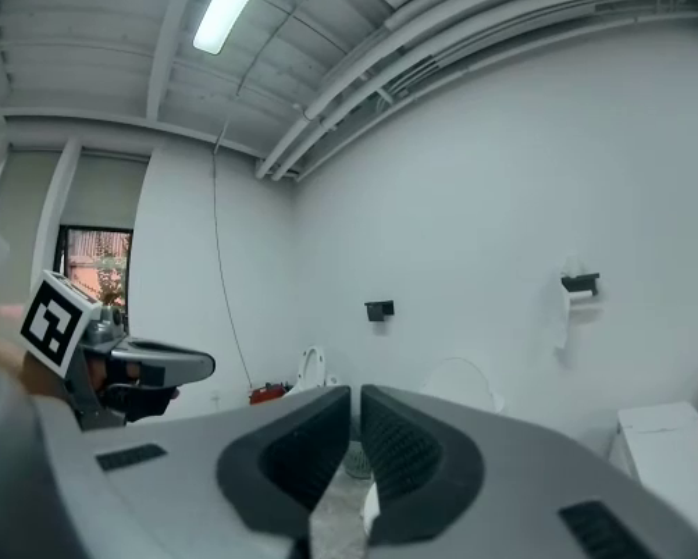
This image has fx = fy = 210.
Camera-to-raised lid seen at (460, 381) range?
The distance from the camera to the raised lid seen at (460, 381) is 0.78 metres.
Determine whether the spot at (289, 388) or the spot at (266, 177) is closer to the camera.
Between the spot at (289, 388) and the spot at (266, 177), the lens is nearest to the spot at (289, 388).
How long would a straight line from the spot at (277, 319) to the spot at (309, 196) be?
The spot at (277, 319) and the spot at (309, 196) are 1.37 metres apart.
